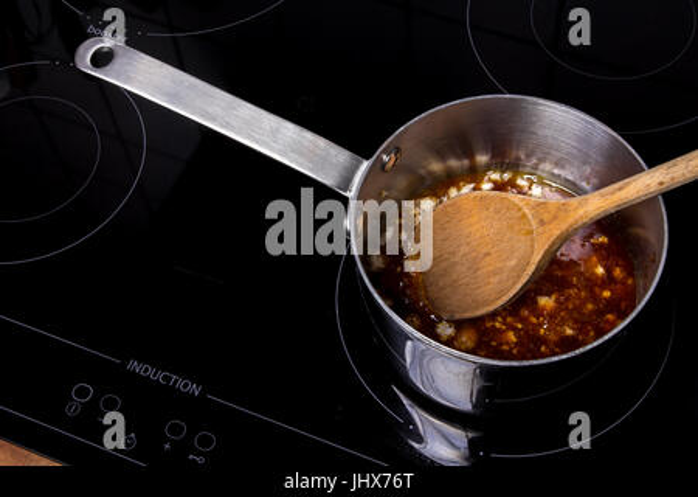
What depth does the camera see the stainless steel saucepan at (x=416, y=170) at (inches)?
25 in
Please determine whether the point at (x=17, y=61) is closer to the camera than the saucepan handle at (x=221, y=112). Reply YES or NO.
NO
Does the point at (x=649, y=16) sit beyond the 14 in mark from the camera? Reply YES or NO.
YES
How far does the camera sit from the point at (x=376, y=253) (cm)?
62 cm
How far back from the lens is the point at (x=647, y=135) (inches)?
25 in
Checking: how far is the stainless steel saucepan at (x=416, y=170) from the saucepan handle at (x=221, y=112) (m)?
0.12 m
